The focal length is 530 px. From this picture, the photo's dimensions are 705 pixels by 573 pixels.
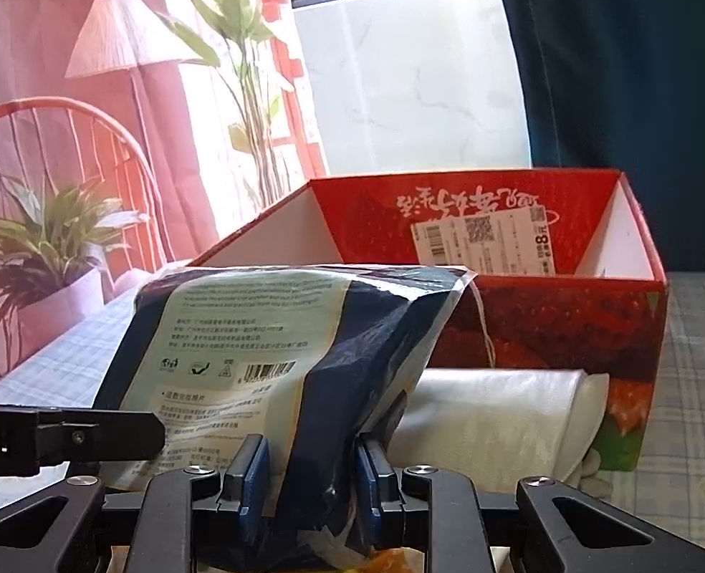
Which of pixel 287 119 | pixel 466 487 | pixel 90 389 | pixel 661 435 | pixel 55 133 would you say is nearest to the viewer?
pixel 466 487

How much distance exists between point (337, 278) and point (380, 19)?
2049 millimetres

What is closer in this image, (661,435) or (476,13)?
(661,435)

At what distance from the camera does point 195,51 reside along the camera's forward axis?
0.831m

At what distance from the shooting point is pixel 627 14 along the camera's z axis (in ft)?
1.474

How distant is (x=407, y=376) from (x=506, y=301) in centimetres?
13.1

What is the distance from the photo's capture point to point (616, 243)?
0.362 metres

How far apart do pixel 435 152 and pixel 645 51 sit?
171.2 centimetres

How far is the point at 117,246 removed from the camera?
718mm

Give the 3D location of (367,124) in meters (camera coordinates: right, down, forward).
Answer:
(0.069, -0.661, 2.122)

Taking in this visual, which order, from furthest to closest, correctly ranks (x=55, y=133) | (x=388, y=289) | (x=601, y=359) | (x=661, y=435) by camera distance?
(x=55, y=133) > (x=661, y=435) > (x=601, y=359) > (x=388, y=289)

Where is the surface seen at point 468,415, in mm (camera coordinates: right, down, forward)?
(50, 54, 220)

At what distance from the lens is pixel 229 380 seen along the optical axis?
173 millimetres

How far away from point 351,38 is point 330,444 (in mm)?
2111

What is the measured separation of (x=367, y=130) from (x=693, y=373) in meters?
1.920

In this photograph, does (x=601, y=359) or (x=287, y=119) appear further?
(x=287, y=119)

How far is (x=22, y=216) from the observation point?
1.879 feet

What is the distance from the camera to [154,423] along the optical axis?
166 millimetres

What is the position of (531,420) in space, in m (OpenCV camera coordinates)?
(0.075, 0.054, 0.210)

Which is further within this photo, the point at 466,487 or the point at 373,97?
the point at 373,97

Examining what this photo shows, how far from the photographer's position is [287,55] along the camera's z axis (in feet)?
3.507

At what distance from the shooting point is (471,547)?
6.8cm

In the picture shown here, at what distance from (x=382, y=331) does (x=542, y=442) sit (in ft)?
0.310
